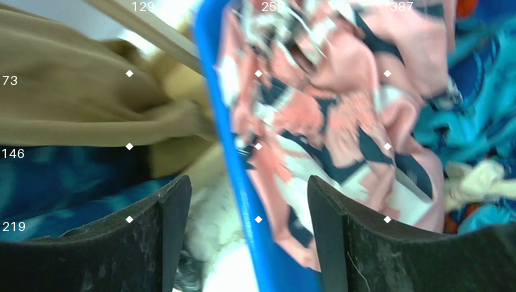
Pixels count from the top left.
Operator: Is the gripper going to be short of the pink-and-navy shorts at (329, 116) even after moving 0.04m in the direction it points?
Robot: yes
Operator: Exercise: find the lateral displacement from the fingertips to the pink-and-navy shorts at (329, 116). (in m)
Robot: 0.066m to the right
